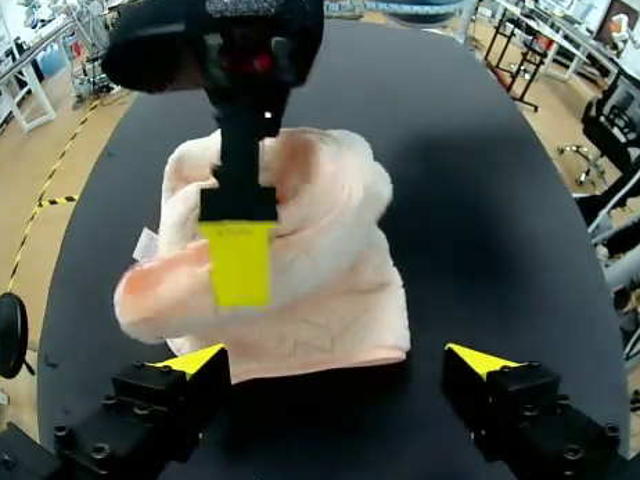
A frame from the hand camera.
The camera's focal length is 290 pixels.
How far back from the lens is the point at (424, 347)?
Around 8in.
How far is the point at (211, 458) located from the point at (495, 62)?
roughly 132in
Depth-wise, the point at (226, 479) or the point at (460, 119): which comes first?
Pretty sure it's the point at (226, 479).
